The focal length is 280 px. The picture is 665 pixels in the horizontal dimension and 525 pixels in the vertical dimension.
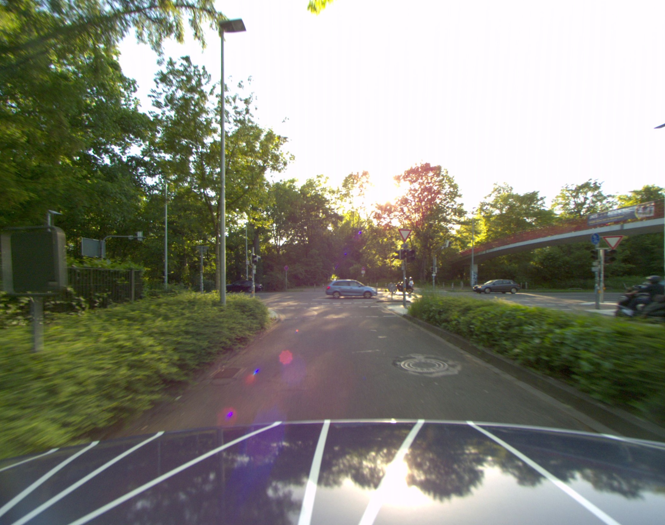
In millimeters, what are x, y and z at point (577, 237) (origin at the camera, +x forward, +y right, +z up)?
(25774, 22147, 2203)

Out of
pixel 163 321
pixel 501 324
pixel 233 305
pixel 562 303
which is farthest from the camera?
pixel 562 303

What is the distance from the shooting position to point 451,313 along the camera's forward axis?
25.2 ft

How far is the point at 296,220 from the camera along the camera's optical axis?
1982 inches

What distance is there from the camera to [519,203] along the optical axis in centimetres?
4978

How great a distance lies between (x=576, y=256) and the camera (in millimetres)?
36797

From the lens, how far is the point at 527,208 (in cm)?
4554

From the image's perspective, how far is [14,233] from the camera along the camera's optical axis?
327 inches

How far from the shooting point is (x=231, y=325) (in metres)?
6.61

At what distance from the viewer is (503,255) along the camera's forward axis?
4065cm

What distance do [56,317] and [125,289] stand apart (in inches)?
92.0

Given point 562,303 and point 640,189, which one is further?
point 640,189

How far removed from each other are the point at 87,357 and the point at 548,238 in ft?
120

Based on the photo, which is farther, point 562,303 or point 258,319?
point 562,303

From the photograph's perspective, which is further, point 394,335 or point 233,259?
point 233,259

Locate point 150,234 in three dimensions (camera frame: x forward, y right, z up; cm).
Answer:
(3827, -2524, 383)

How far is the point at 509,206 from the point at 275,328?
165 feet

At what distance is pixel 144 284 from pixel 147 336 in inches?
352

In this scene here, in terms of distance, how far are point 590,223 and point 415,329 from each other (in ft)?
84.1

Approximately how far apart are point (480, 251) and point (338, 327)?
40490 millimetres

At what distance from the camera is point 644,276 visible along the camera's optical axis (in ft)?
156

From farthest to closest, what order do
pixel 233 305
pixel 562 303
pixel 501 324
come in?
pixel 562 303 > pixel 233 305 > pixel 501 324

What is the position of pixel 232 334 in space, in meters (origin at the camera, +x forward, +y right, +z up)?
(5.78, -2.14, -1.53)
